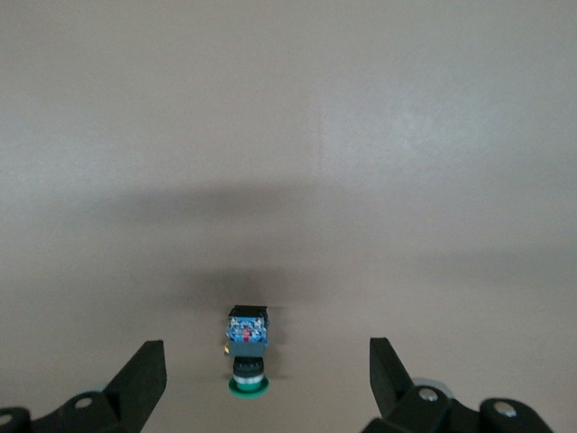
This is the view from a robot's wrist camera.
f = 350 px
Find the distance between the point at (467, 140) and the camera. 298 millimeters
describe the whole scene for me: Two black gripper fingers reach in from the bottom left and bottom right corners, with round screw heads visible on the right one. Between them, left of centre, is a small object with a black top, a blue patterned section with some red, and a round teal base. The rest of the view is a plain pale surface with soft shadows.
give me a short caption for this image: Small multicoloured object between black gripper fingers
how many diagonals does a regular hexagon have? 9 diagonals
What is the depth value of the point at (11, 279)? 345 millimeters
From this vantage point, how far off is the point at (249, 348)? 309 millimeters
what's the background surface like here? It's a plain, pale grey-beige surface with a soft sheen and some blurry shadows.
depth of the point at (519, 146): 296 millimeters
